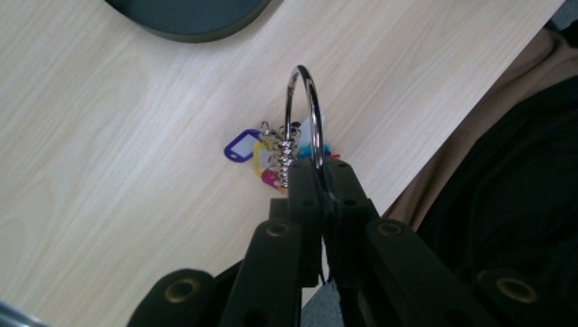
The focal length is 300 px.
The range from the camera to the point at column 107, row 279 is 264 mm.
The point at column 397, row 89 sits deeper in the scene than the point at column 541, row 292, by 212 mm.
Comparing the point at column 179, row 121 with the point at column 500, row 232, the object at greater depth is the point at column 500, row 232.
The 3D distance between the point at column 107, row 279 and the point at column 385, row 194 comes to 266 mm.
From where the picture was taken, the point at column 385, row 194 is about 281 mm away.
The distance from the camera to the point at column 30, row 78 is 228 mm.
